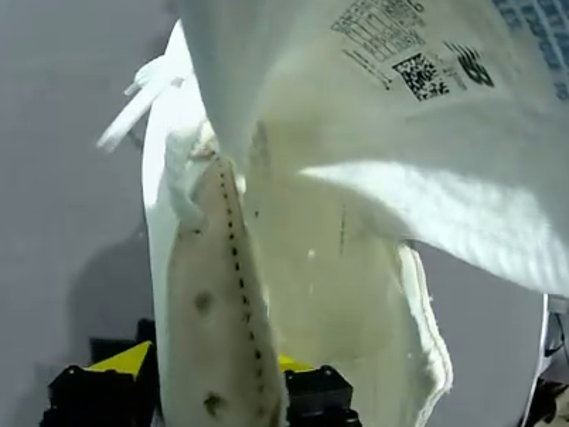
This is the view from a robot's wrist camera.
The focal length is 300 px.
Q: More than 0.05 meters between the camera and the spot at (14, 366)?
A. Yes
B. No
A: A. Yes
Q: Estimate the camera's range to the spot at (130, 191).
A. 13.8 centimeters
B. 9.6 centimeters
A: A. 13.8 centimeters
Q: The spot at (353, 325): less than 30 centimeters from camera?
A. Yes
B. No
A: A. Yes
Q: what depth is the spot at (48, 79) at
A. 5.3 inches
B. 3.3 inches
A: A. 5.3 inches
